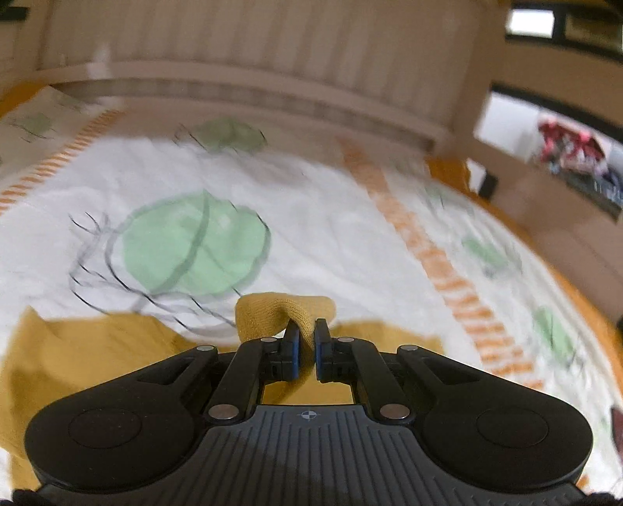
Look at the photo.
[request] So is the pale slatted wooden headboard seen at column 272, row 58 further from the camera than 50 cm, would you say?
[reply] Yes
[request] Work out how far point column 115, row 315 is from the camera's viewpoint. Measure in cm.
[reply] Around 24.2 cm
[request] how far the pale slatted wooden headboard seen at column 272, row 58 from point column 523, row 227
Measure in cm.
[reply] Around 108.4 cm
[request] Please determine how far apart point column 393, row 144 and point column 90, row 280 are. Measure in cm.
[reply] Around 116.8 cm
